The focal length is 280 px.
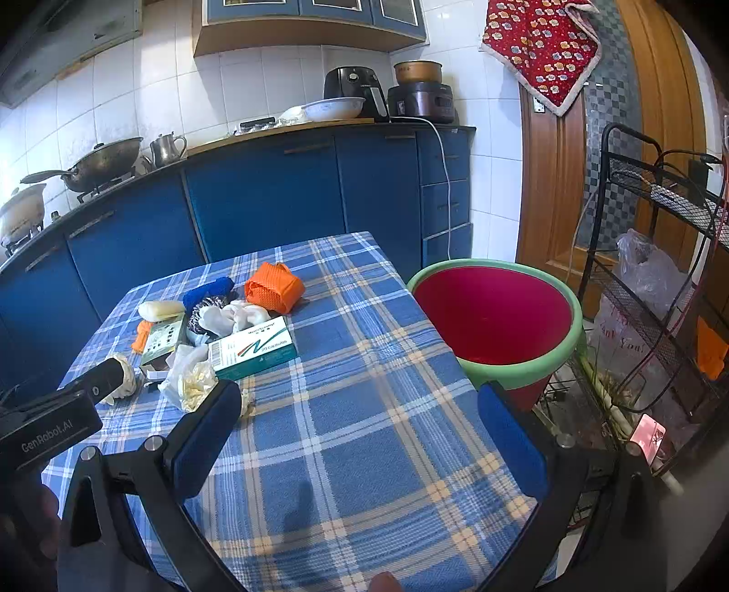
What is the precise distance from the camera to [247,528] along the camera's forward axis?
0.408 feet

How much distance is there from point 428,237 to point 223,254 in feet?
2.848

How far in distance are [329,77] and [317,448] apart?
1297mm

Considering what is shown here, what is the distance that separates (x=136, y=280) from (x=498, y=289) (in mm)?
852

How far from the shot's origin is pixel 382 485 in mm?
150

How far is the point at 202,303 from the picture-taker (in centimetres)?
29.8

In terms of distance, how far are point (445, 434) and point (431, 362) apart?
2.84 inches

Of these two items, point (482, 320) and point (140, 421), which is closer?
point (140, 421)

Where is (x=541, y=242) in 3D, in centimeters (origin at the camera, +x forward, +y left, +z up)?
(104.1, -80.5, 26.5)

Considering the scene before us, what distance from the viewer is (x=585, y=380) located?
0.425 m

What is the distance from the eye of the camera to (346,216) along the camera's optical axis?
3.009 feet

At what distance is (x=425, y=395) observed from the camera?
206mm

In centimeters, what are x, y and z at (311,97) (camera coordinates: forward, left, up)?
(108.4, 24.3, 99.6)

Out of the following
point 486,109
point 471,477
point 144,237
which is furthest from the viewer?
point 486,109

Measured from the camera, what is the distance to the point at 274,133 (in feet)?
2.059

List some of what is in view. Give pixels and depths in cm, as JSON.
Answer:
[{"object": "red bin", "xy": [497, 319], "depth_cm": 46.3}]

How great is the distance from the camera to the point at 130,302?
17.10 inches

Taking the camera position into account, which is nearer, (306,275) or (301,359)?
(301,359)
